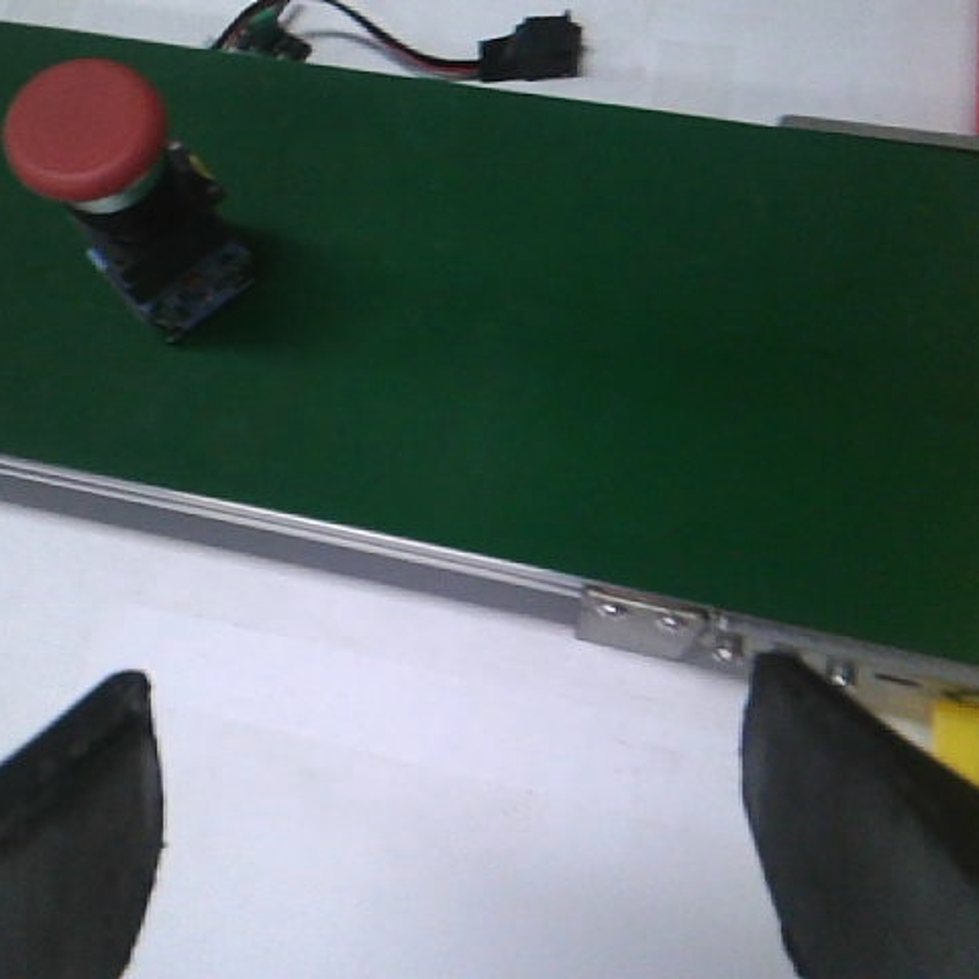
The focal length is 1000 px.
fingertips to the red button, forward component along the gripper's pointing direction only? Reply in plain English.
13.7 centimeters.
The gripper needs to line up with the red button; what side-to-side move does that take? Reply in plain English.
Probably 8.3 centimeters left.
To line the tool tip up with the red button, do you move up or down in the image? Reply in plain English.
Up, in its own frame.
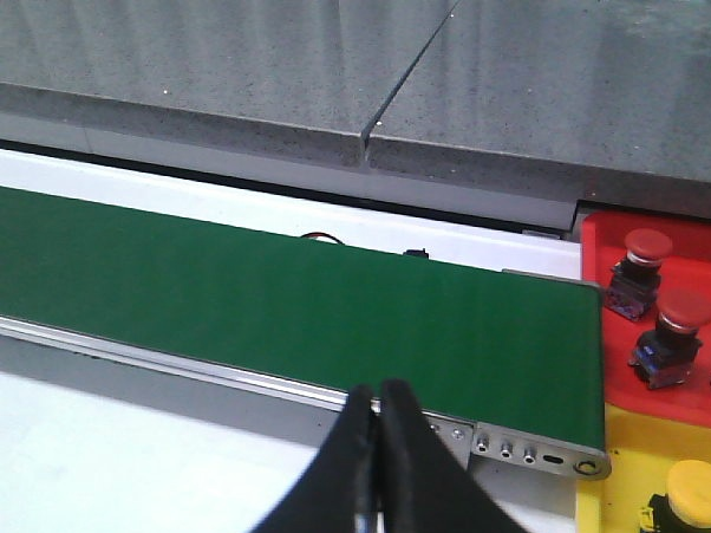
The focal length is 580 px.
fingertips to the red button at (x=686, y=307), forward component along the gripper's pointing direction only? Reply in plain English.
29.1 centimeters.
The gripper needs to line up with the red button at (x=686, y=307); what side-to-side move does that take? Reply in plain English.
Probably 22.1 centimeters right.
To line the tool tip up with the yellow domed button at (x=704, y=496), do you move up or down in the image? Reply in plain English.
Down, in its own frame.
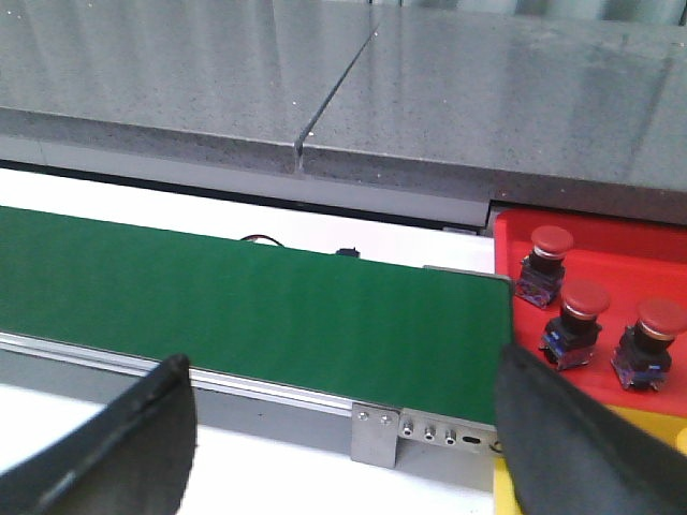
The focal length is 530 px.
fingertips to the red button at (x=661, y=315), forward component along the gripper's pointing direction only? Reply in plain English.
27.2 centimeters.
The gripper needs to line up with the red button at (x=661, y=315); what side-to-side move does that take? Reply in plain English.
Probably 24.4 centimeters right.
